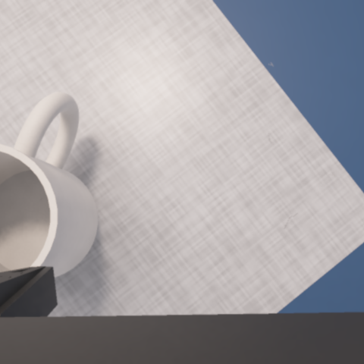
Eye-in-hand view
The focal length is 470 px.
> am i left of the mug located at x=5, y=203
No
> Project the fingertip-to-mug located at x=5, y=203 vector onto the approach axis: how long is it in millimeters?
146 mm
